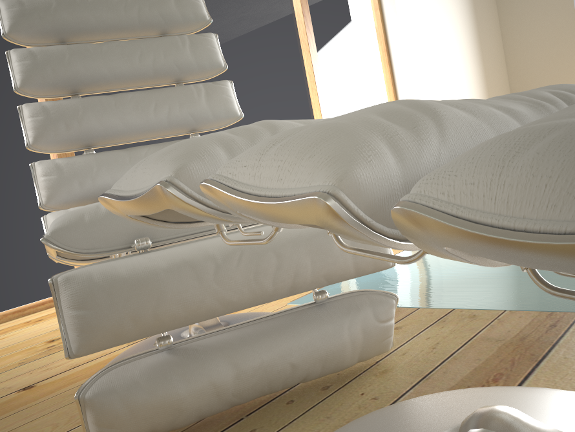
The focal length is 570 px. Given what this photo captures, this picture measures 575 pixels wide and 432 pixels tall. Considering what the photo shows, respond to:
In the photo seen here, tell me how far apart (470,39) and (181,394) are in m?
5.30

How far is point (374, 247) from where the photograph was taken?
987 mm

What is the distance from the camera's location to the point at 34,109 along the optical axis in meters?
1.42

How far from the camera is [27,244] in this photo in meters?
2.41

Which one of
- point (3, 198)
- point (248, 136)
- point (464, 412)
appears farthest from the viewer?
point (3, 198)

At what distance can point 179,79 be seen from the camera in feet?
5.34

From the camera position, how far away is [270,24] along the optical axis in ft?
11.8

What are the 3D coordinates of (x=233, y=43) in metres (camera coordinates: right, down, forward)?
(-0.32, -1.01, 3.36)

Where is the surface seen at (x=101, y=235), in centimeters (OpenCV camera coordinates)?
(-29, 3, 91)

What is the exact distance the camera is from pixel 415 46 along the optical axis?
4626mm

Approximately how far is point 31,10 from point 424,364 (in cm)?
131

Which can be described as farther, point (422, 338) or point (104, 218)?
point (422, 338)

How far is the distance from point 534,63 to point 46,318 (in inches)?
212

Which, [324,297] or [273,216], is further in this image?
[324,297]

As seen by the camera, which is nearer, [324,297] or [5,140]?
[324,297]

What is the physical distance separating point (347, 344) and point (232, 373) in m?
0.21

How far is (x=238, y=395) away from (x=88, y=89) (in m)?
0.98

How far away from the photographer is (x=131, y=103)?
149 cm

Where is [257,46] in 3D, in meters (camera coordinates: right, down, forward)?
(-0.18, -1.04, 3.50)

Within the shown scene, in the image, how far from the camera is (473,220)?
0.79 feet

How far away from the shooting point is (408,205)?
0.26 metres

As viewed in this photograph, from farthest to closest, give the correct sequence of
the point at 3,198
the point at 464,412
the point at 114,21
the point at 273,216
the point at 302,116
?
the point at 302,116
the point at 3,198
the point at 114,21
the point at 464,412
the point at 273,216

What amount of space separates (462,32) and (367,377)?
4.96m
